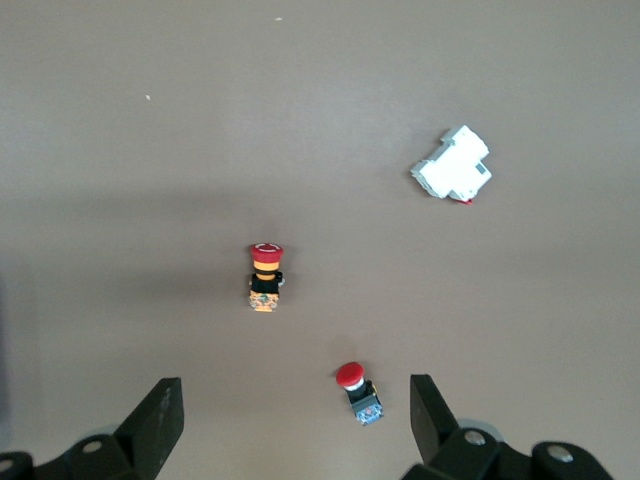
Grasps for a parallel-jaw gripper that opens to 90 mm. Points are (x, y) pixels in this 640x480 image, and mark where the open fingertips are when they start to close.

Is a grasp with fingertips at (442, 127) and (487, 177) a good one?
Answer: Yes

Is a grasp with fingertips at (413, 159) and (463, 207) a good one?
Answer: Yes

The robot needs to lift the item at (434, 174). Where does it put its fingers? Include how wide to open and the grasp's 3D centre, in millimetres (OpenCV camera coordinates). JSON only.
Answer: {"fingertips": [[416, 157], [463, 206]], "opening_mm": 86, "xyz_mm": [144, -72, 469]}

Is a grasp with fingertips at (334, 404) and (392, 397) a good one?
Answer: Yes

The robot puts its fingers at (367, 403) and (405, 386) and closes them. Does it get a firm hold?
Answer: No

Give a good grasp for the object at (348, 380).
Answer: [[341, 399], [379, 379]]

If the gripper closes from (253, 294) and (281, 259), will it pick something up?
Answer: No

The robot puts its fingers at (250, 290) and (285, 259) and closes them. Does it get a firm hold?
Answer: No

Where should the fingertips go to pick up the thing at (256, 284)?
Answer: [[244, 274], [291, 276]]

